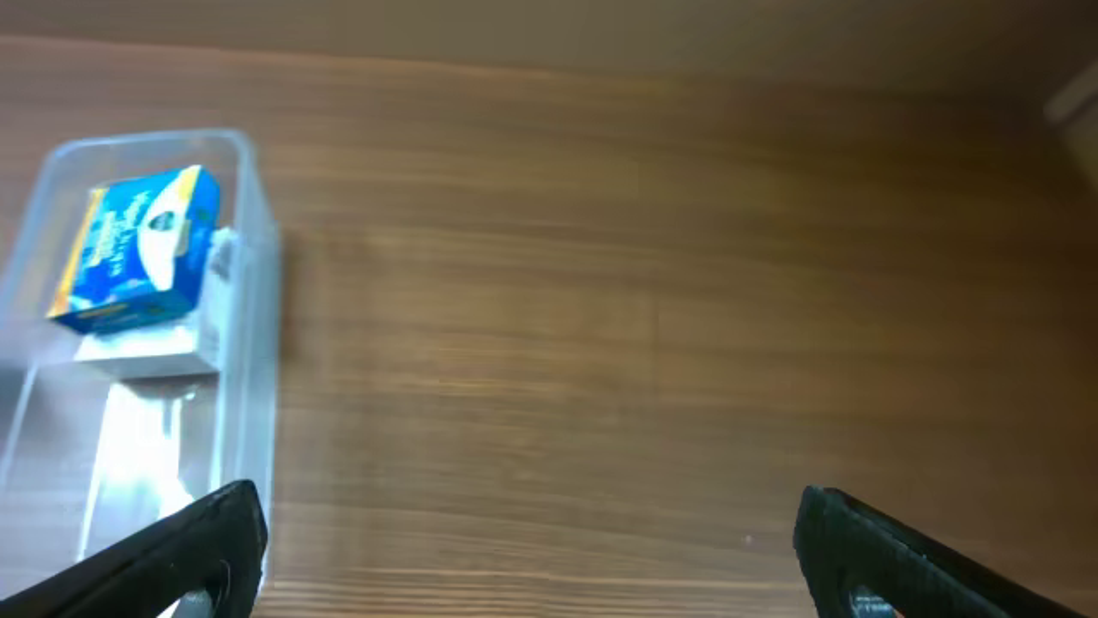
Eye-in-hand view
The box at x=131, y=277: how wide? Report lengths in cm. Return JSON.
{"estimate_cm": 8.5}

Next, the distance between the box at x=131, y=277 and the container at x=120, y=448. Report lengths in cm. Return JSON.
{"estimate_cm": 11.9}

